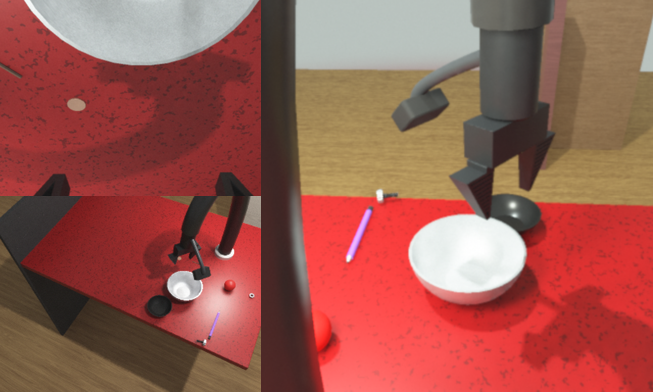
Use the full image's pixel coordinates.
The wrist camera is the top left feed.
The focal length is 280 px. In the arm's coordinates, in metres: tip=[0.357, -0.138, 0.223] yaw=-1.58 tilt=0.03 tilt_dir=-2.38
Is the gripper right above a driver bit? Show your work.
Driver bit: at (4, 67)
Going straight down, the gripper lands at: (138, 17)
Error right in the picture ≈ -0.129 m
Error up in the picture ≈ -0.065 m
Picture right, in the arm's axes = (cos(yaw), sin(yaw)) = (cos(-1.58), sin(-1.58)) = (-0.009, -1.000)
Picture up, in the arm's axes = (-sin(yaw), cos(yaw)) = (1.000, -0.009)
Move = error right * picture right + error up * picture up = -0.129 * (-0.009, -1.000) + (-0.065) * (1.000, -0.009) = (-0.064, 0.130) m
New position = tip + move = (0.357, -0.138) + (-0.064, 0.130) = (0.293, -0.008) m
Length of the move = sqrt((-0.064)^2 + 0.130^2) = 0.145 m
Lined up (within 0.02 m)? 0.145 >= 0.02, so no
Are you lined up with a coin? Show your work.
Coin: at (76, 104)
Going straight down, the gripper lands at: (138, 17)
Error right in the picture ≈ -0.070 m
Error up in the picture ≈ -0.121 m
Picture right, in the arm's axes = (cos(yaw), sin(yaw)) = (cos(-1.58), sin(-1.58)) = (-0.009, -1.000)
Picture up, in the arm's axes = (-sin(yaw), cos(yaw)) = (1.000, -0.009)
Move = error right * picture right + error up * picture up = -0.070 * (-0.009, -1.000) + (-0.121) * (1.000, -0.009) = (-0.120, 0.071) m
New position = tip + move = (0.357, -0.138) + (-0.120, 0.071) = (0.237, -0.067) m
Length of the move = sqrt((-0.120)^2 + 0.071^2) = 0.139 m
Lined up (within 0.02 m)? 0.139 >= 0.02, so no
